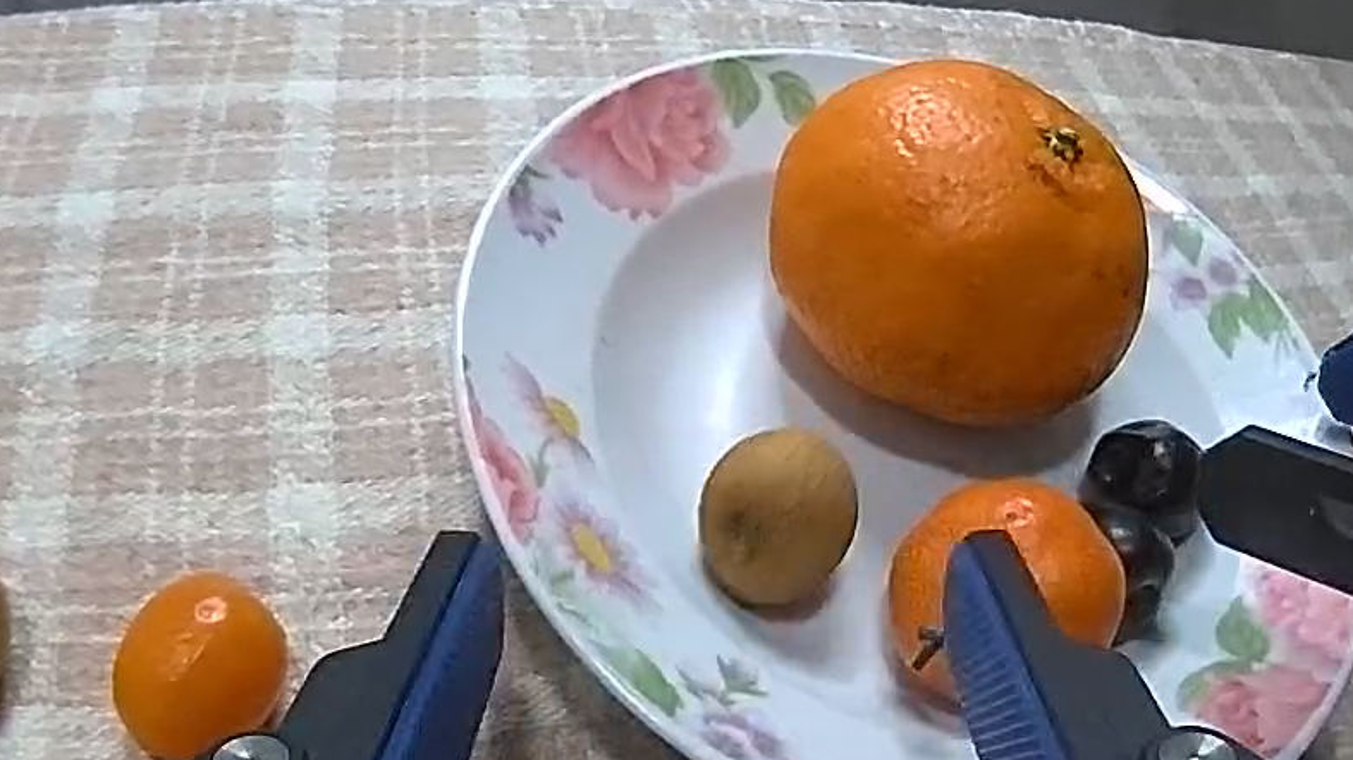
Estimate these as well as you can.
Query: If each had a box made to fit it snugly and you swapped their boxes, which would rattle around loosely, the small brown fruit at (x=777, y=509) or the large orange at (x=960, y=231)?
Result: The small brown fruit.
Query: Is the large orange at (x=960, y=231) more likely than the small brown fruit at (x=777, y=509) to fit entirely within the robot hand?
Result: No.
